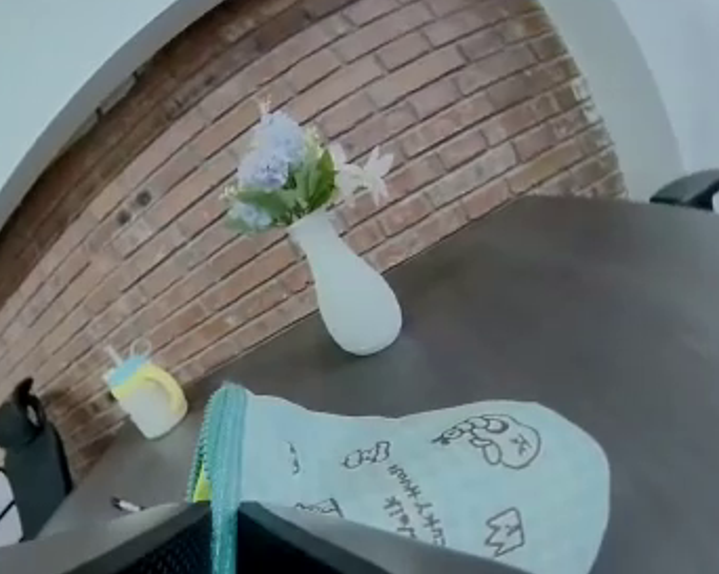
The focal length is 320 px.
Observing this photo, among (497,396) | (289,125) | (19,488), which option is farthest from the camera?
(19,488)

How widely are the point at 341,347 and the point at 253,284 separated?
11.72 inches

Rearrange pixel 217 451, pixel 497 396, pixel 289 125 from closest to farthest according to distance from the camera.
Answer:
pixel 217 451
pixel 497 396
pixel 289 125

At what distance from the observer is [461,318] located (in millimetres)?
422

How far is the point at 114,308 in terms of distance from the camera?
0.631 metres

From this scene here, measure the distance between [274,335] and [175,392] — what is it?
0.282 meters

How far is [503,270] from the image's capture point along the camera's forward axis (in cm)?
48.4

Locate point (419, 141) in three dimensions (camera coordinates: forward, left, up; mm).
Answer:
(697, -137, 303)

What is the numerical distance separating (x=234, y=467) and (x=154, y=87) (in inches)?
31.18

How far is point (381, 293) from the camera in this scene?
0.432 m

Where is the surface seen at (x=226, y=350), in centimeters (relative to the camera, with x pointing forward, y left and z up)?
(70.7, 31.4, -14.9)

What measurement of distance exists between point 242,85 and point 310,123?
163mm

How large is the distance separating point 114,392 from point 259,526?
60.4 cm

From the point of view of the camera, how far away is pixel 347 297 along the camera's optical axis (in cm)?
42.5

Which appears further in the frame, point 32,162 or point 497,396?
point 32,162

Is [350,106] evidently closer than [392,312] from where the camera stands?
No

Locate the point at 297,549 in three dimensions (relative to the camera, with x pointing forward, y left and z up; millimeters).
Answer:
(64, 10, -66)

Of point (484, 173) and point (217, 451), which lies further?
point (484, 173)

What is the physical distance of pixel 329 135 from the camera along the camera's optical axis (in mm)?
661

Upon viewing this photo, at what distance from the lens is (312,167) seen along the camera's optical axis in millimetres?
348

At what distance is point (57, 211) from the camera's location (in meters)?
0.551

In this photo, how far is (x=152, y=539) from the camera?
0.173 feet

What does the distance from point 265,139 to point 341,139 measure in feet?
1.268
